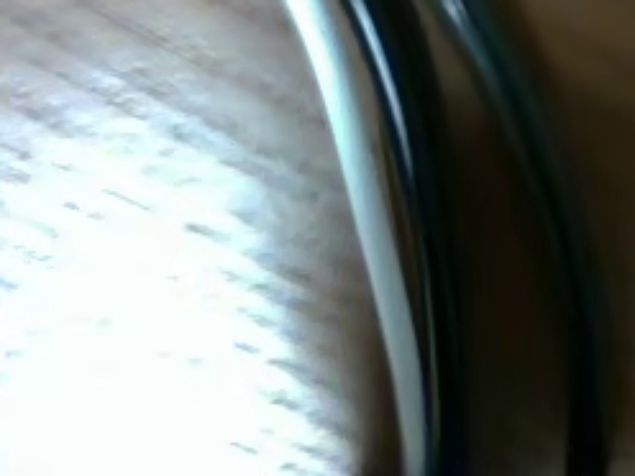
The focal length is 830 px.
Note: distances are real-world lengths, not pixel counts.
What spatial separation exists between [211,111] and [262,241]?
0.044ft

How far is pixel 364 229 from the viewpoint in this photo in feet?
0.271

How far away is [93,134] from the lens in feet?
0.280

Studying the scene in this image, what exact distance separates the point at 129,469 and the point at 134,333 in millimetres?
17

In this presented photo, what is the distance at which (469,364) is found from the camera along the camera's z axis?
0.084 metres

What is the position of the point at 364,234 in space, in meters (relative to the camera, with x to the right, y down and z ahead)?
(0.005, 0.000, 0.083)

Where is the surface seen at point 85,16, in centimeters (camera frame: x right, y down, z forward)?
(-2.0, -2.0, 8.2)

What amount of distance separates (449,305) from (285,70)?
0.027 m

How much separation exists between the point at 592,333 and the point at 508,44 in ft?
0.099

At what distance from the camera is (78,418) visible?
9.6 centimetres

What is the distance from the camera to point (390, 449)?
0.091 meters

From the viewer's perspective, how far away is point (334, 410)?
0.297 ft

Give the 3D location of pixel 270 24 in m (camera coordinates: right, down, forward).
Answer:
(-0.004, -0.019, 0.079)

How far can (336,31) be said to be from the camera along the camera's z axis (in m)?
0.078

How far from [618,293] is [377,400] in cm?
2.8

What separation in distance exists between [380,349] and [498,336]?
0.013m

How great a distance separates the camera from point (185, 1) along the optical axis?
8.0 cm

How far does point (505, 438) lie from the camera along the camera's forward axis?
0.282 feet
